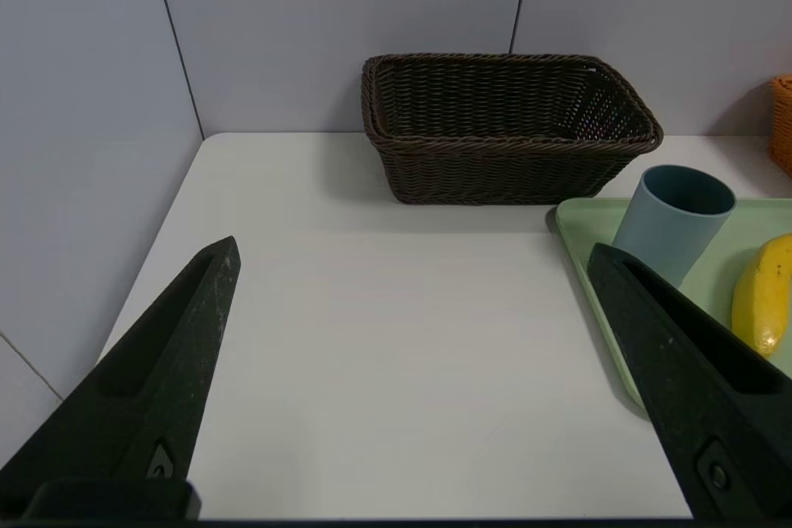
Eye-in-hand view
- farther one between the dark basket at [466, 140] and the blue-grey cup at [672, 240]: dark basket
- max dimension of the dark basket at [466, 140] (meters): 0.293
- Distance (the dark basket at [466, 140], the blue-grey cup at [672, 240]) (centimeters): 19.5
